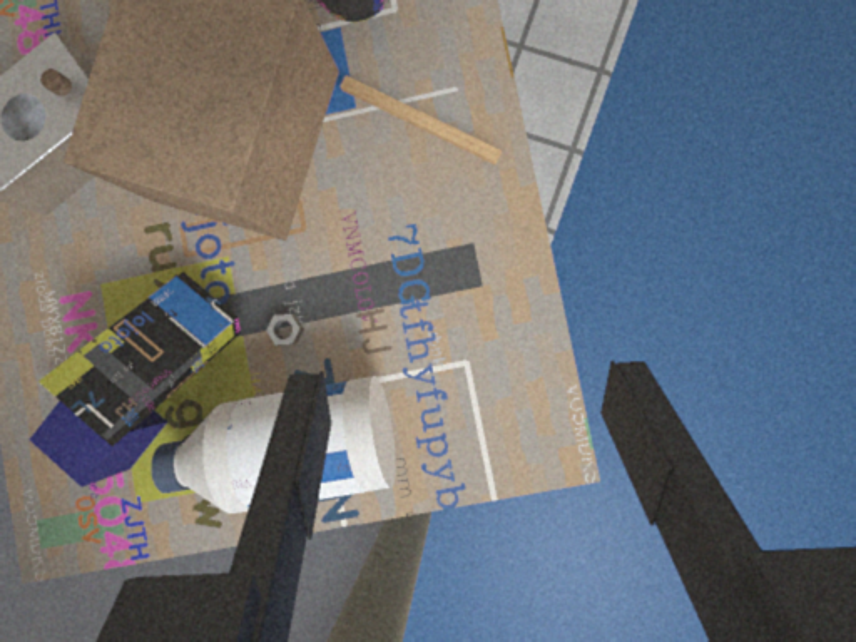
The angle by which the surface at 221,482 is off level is 15 degrees.
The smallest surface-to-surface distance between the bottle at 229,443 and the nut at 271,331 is 0.033m.
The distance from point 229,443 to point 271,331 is 0.082m.
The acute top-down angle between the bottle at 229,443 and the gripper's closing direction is 8 degrees.
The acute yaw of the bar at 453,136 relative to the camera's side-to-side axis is 28 degrees.
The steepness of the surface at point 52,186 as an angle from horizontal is 90 degrees.
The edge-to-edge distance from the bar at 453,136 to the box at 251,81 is 0.006m.
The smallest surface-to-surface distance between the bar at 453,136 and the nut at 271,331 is 0.148m.
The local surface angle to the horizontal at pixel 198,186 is 0 degrees.
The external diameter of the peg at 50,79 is 0.013m.
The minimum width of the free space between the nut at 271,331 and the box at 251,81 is 0.050m.
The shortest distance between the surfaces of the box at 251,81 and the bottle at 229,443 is 0.098m.
